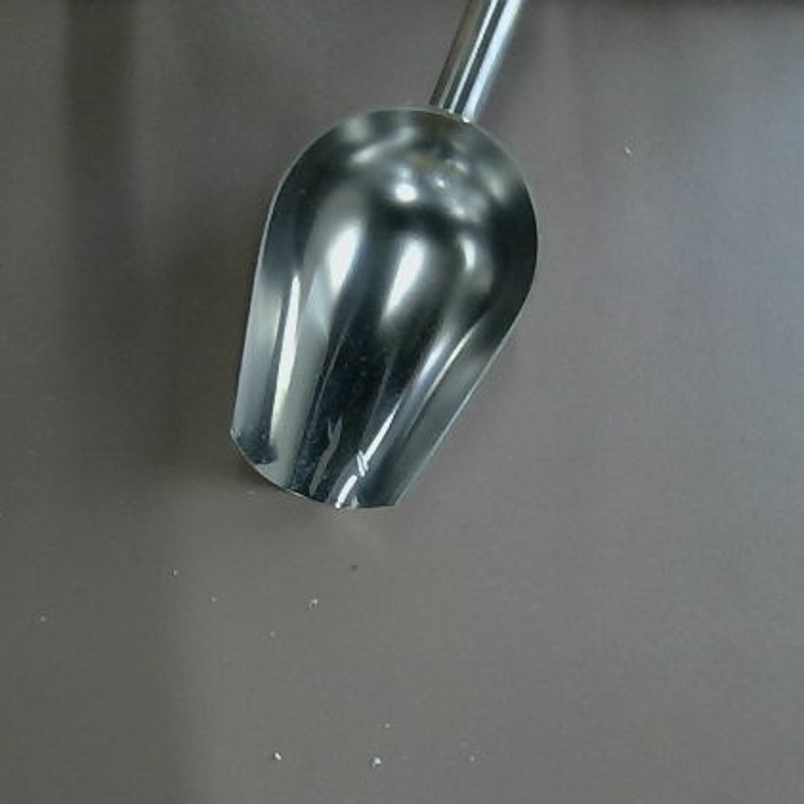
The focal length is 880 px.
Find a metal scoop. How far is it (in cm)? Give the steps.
Location: (384, 323)
Edges: (266, 220), (534, 276)
Apparent size = √((534 - 266)² + (276 - 220)²) = 274 px
Real size ≈ 9.7 cm
Distance from the camera = focal length × real size / apparent size = 880 × 9.7 / 274 = 31.2 cm
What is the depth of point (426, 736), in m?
0.351
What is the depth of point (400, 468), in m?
0.334
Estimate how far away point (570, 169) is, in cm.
35.3
